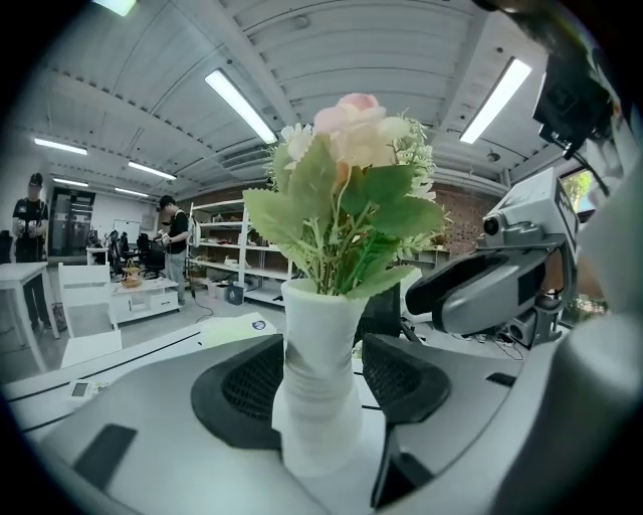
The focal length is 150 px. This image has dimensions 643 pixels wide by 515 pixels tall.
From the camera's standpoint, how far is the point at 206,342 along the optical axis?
20.9 cm

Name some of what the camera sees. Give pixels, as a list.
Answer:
- vase (319,393)

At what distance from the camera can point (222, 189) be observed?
3383 mm

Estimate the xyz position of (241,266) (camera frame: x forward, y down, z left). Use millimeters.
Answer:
(2446, 108, 1426)

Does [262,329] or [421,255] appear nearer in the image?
[262,329]

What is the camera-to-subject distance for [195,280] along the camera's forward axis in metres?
2.930

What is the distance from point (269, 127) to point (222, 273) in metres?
3.082

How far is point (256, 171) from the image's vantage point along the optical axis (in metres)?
2.722

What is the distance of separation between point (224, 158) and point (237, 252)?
6.704ft

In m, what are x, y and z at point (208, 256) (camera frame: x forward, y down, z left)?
(3.206, -0.069, 2.828)

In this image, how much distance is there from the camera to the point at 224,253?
3131mm

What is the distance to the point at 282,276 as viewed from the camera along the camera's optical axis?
2352 mm

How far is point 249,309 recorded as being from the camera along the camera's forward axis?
2298 mm

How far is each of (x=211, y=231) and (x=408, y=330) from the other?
439.0 centimetres

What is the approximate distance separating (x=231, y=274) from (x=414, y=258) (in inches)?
145.36

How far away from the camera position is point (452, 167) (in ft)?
6.916

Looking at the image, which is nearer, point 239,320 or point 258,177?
point 239,320

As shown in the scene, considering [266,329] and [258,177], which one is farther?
[258,177]
